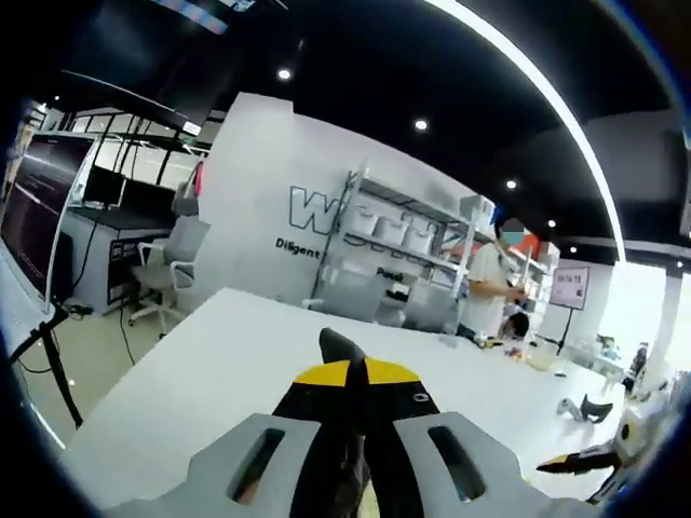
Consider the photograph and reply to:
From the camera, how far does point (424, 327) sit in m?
2.28

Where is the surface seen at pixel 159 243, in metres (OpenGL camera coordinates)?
(-1.748, 0.139, -1.544)

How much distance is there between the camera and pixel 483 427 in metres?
0.38

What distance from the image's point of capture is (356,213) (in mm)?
2212

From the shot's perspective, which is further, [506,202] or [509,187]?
[506,202]

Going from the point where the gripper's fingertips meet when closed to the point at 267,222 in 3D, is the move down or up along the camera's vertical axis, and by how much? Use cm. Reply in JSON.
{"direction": "up", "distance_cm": 46.1}

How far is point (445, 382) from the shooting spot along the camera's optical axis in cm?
61.7

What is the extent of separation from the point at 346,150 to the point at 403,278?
183.9 centimetres

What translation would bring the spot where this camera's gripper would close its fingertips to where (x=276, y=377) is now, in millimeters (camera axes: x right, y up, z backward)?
(-163, -214, -320)

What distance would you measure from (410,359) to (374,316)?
1229mm

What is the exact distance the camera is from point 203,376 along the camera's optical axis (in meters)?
0.34

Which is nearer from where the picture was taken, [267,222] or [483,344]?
[483,344]

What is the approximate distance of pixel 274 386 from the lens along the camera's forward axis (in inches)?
15.95

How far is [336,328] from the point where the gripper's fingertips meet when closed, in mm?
799

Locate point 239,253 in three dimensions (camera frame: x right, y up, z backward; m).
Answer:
(-1.276, 0.063, -2.396)

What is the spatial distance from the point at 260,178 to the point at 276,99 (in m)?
1.13

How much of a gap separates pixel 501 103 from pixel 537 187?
1895 mm

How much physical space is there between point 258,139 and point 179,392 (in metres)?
2.77

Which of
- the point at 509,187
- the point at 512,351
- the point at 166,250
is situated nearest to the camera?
the point at 512,351

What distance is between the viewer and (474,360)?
0.87 metres

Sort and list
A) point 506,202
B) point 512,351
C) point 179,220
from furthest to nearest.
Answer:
1. point 506,202
2. point 179,220
3. point 512,351

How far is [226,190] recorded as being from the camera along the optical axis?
226.3cm

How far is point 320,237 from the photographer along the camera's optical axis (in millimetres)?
2705

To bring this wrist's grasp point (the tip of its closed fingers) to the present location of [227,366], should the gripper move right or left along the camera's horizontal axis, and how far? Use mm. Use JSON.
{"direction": "left", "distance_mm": 266}

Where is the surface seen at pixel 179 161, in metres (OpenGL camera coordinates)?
(-2.519, 1.430, -2.444)

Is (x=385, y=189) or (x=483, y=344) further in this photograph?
(x=385, y=189)

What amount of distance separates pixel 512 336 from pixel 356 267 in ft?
5.83
